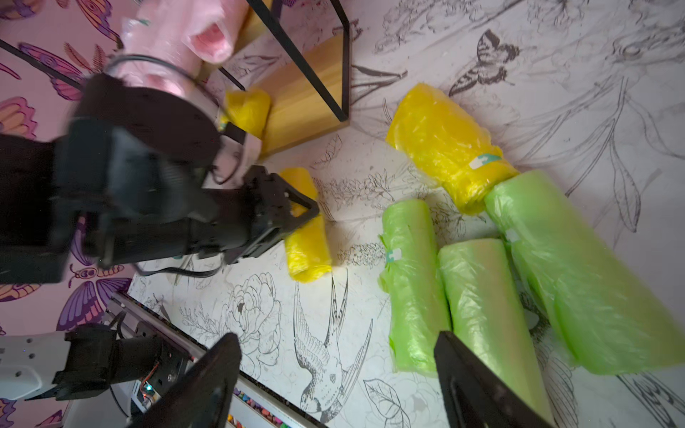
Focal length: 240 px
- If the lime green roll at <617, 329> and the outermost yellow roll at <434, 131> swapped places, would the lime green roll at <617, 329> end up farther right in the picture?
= no
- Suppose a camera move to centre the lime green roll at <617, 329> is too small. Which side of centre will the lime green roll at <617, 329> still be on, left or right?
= right
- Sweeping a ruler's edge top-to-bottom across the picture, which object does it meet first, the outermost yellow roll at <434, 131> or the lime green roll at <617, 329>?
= the outermost yellow roll
